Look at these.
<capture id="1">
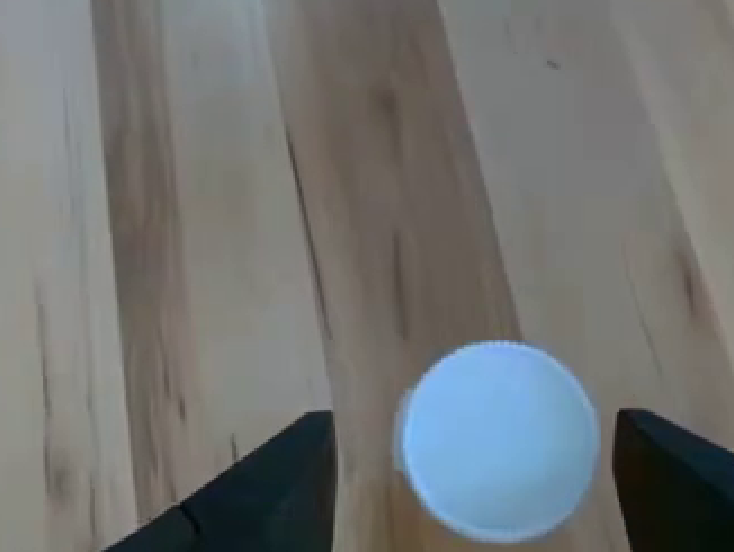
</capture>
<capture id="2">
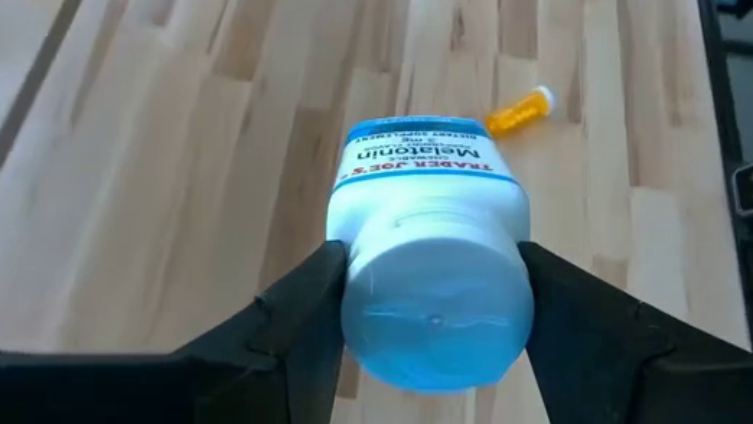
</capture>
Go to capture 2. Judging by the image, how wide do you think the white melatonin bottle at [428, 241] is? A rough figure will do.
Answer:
34 millimetres
